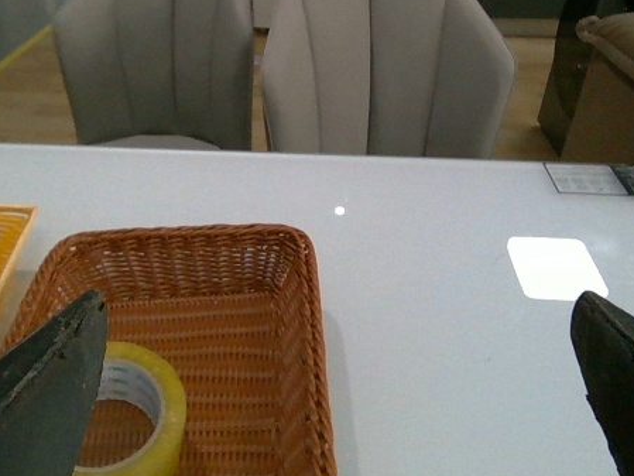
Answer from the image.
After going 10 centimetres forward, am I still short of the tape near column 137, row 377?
Yep

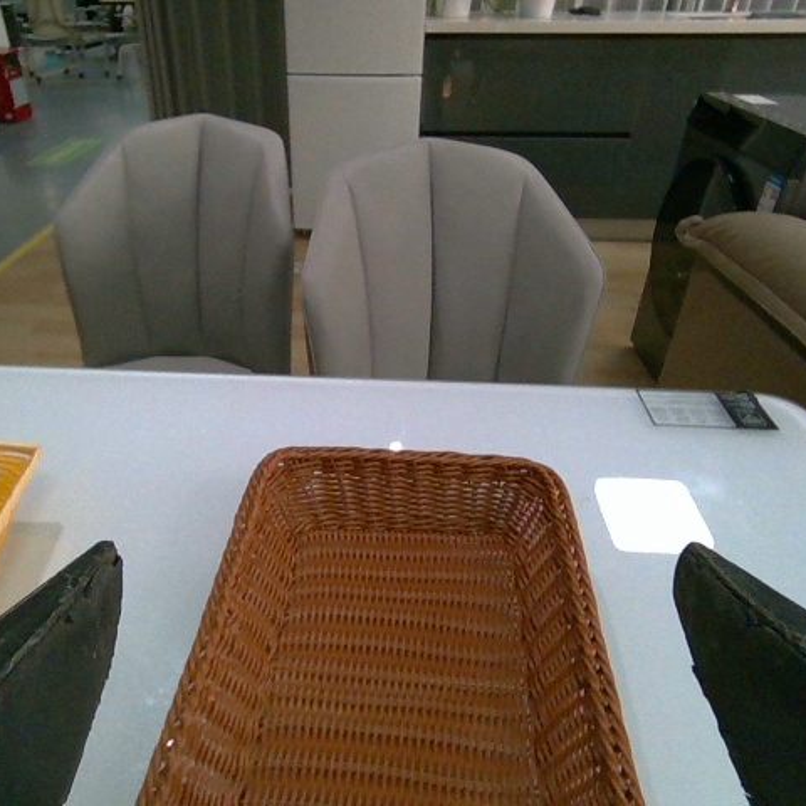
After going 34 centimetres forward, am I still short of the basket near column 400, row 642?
Nope

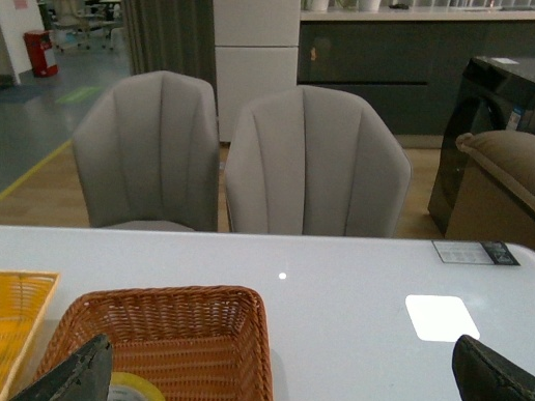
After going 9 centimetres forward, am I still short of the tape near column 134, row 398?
Yep

